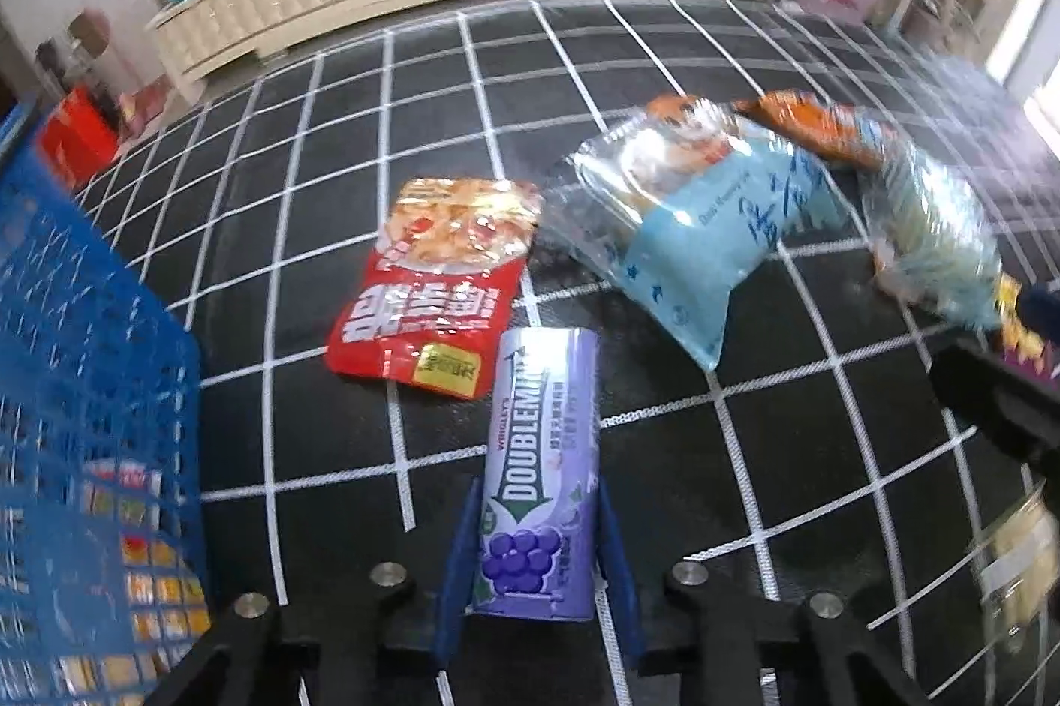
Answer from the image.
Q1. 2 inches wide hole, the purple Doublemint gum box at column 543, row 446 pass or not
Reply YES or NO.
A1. YES.

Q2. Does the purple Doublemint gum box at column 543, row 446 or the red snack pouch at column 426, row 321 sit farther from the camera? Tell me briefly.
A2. The red snack pouch.

